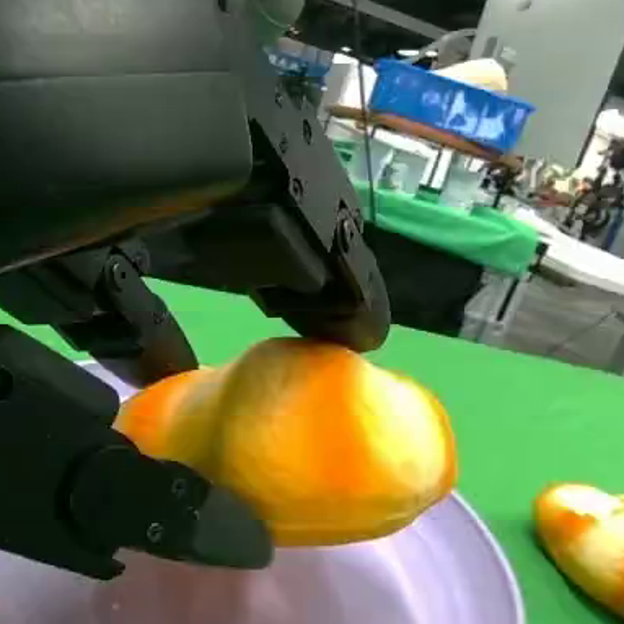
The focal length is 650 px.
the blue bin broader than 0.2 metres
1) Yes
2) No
2

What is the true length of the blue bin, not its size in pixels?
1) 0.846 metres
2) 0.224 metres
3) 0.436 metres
2

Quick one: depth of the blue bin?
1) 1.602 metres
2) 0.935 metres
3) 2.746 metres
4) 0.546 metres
2

